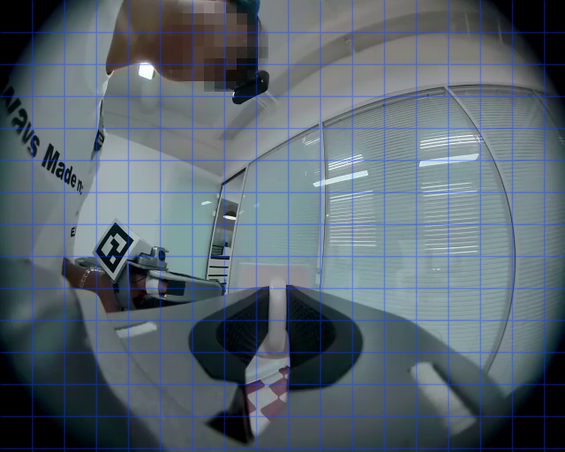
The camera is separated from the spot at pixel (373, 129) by 0.72 meters.
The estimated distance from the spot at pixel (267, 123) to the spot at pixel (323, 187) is 1.64 meters.
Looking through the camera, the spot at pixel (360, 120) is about 0.80 meters away.
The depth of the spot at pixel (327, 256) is 0.78 meters.
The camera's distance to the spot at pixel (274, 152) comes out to 1.46 meters.
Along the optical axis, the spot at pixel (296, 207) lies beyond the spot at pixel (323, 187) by 0.14 meters.
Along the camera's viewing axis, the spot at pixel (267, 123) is 1.76 meters out.
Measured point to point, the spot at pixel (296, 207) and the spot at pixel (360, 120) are 0.89 meters apart.
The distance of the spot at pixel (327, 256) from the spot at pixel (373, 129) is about 0.95 meters.
